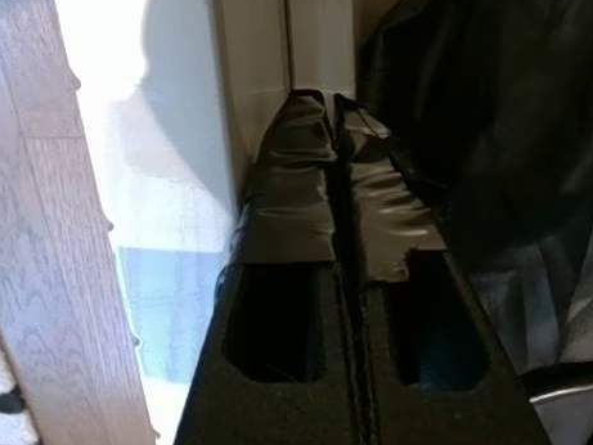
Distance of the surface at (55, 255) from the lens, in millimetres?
about 648 millimetres
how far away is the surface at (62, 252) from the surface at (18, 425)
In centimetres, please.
about 22.1 centimetres
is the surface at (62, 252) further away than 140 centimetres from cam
no
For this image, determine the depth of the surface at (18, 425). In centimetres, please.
about 77.1 centimetres
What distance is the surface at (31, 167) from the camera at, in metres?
about 0.601 metres
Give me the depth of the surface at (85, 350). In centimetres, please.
about 71.1 centimetres
